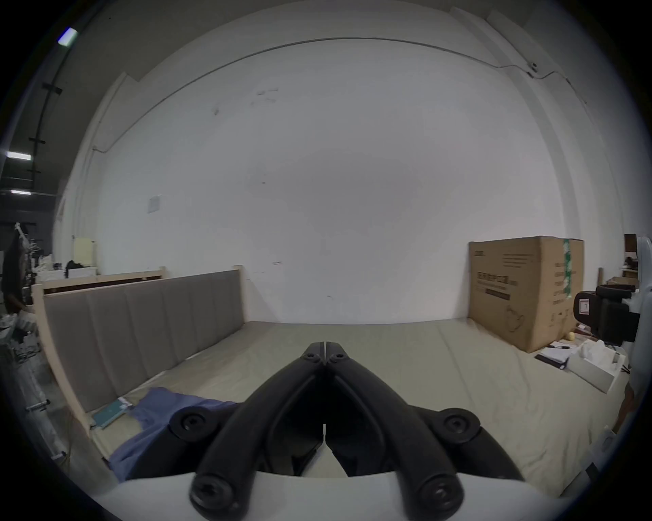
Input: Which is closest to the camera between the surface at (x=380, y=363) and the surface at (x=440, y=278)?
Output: The surface at (x=380, y=363) is nearer.
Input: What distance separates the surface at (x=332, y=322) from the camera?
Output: About 115.9 cm from the camera.
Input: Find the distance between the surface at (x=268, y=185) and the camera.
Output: Depth: 118.3 cm.
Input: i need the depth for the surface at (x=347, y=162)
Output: Its depth is about 111.6 cm.
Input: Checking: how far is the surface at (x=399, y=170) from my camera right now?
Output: 107.9 cm.
